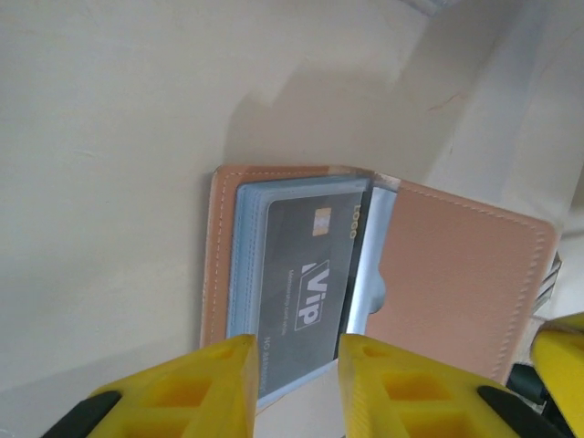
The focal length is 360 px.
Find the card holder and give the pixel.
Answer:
[455, 283]

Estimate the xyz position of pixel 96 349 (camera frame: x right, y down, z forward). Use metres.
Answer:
(-0.061, 0.041, 0.111)

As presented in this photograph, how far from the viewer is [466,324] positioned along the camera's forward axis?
0.14 metres

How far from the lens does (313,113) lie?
0.476 ft

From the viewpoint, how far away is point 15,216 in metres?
0.09

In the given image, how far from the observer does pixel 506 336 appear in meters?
0.13

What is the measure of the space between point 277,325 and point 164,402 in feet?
0.25

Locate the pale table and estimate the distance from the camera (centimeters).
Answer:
[109,138], 9.8 centimeters

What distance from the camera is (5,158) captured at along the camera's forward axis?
8.4cm

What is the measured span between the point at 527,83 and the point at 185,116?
301 millimetres

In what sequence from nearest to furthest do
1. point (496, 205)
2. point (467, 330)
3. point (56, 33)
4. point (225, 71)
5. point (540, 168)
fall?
point (56, 33) → point (225, 71) → point (467, 330) → point (496, 205) → point (540, 168)

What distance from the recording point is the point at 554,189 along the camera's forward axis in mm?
450

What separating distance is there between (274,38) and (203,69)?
30 mm

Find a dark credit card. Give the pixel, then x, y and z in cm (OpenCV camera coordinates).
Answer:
(302, 283), at (0.4, 2.6, 14.2)

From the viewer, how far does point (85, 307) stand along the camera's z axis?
106 mm

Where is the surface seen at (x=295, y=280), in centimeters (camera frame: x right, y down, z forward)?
(0.1, 2.4, 13.9)

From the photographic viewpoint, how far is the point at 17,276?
9.2 cm

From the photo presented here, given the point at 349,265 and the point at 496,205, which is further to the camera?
the point at 496,205

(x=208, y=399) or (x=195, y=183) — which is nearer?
(x=208, y=399)

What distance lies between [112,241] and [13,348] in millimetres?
37
